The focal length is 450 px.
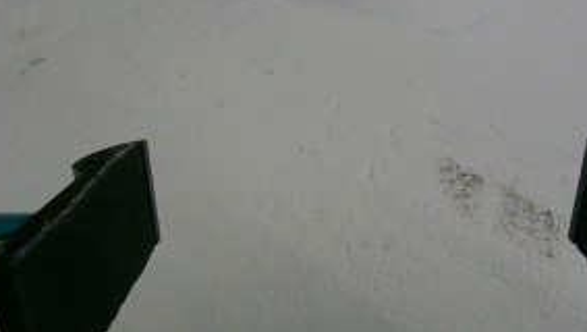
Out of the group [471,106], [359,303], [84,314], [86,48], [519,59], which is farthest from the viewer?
[86,48]

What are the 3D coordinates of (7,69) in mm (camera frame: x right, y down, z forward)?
(-151, -51, 242)

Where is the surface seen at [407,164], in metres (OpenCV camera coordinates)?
(0.048, -0.001, 0.187)

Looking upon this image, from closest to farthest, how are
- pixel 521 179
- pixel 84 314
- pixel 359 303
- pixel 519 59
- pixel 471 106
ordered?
pixel 84 314 < pixel 359 303 < pixel 521 179 < pixel 471 106 < pixel 519 59

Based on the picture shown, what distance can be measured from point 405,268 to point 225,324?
64 mm

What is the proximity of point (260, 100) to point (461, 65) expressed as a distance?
10.5 cm

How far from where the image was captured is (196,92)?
22.2cm

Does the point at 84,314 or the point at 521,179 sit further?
the point at 521,179

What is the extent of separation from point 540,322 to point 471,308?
21mm

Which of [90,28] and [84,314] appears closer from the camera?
[84,314]

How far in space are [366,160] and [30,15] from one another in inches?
8.93

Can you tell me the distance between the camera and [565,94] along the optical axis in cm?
20.9

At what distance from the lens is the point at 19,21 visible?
0.271m

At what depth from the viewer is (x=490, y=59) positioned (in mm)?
228

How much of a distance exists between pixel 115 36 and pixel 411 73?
0.167m

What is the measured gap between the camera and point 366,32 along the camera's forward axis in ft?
0.813

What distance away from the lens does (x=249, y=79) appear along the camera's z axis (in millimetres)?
226

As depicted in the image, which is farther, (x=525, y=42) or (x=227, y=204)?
(x=525, y=42)

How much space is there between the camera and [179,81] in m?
0.228

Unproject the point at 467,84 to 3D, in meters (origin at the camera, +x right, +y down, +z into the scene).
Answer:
(0.086, -0.040, 0.216)

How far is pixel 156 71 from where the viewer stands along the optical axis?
0.234 m

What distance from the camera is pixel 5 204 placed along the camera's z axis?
0.609 feet

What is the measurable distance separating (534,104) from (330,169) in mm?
104
